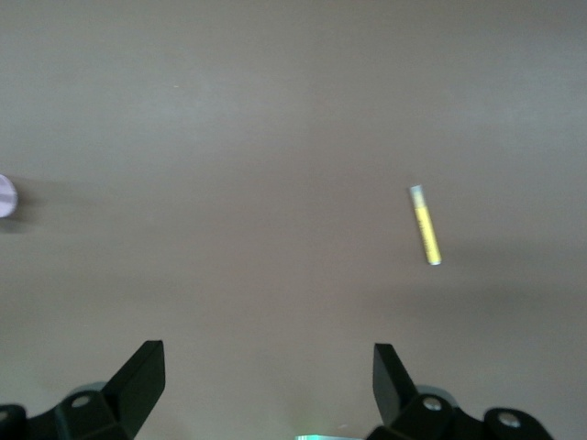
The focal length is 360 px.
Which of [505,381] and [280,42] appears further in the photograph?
[505,381]

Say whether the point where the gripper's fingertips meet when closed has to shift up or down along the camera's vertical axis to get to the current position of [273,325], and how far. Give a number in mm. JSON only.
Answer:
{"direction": "down", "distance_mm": 126}

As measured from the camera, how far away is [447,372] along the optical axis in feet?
2.019

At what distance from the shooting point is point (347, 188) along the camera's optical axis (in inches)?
22.73

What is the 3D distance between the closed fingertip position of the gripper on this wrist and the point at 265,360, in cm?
51.9

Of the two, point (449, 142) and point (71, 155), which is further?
point (71, 155)

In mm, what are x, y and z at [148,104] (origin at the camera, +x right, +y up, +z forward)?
(-244, 194, 583)

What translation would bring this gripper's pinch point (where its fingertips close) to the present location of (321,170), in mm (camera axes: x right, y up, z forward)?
(52, 142, 412)

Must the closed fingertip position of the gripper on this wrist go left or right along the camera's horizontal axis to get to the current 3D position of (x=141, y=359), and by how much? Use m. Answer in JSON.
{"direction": "left", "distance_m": 0.047}

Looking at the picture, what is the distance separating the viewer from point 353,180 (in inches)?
22.60

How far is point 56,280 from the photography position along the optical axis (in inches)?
25.72

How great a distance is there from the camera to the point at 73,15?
1.867ft

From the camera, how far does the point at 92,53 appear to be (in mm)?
577

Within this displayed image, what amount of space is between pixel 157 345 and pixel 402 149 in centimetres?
49.8

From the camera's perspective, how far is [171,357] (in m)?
0.659

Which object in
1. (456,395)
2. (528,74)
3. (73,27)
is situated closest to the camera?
(528,74)

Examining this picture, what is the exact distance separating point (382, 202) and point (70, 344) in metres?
0.641

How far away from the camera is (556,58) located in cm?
51.5

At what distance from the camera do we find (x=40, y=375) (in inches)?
27.26

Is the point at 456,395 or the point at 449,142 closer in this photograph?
the point at 449,142

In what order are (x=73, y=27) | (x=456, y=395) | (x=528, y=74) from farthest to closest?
(x=456, y=395)
(x=73, y=27)
(x=528, y=74)

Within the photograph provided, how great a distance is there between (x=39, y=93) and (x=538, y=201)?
2.745 feet

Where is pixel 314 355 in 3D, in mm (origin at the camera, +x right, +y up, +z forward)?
(33, -239, 633)

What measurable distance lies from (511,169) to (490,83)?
134 millimetres

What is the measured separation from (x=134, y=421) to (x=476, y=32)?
0.620 meters

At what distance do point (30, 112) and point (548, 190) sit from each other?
861mm

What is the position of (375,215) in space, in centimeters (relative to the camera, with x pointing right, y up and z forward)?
(13.0, 0.9, 58.1)
